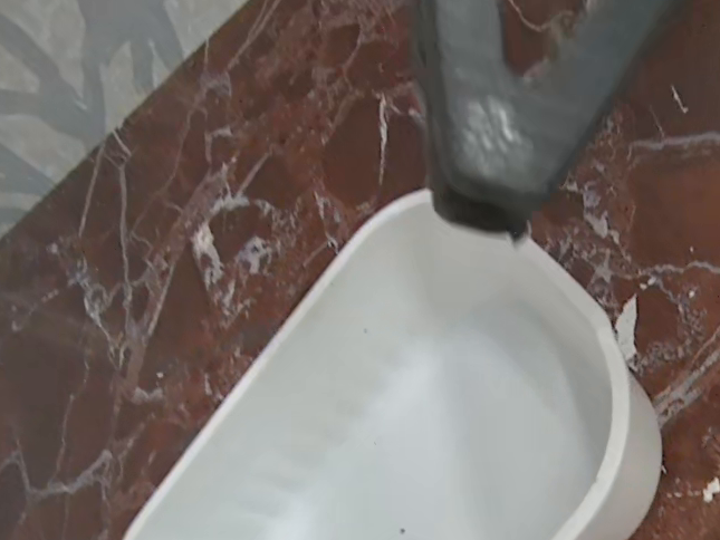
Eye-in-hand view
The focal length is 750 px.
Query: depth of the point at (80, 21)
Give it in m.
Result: Depth: 0.705 m.
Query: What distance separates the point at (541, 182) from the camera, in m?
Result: Depth: 0.104 m.
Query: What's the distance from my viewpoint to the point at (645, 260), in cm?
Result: 30.7 cm, roughly.
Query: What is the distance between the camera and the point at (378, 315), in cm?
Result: Looks like 34.9 cm.
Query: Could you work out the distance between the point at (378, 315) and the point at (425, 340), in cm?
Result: Looks like 2.7 cm.
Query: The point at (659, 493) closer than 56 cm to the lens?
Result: yes
